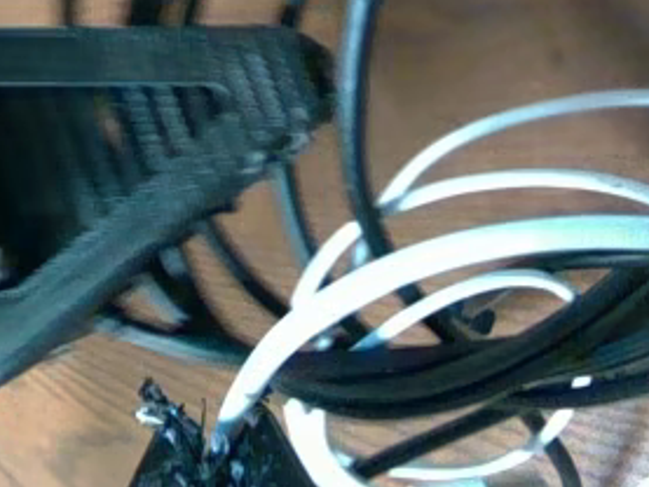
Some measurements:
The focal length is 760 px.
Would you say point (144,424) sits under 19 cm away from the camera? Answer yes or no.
no
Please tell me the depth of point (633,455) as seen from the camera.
It's about 21.4 cm away.
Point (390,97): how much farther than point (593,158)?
Depth difference is 5.5 cm.
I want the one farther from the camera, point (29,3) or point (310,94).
My answer is point (29,3).
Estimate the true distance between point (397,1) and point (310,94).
Straight line: 17.9 cm.
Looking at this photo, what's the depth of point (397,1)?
Close to 28.3 cm.
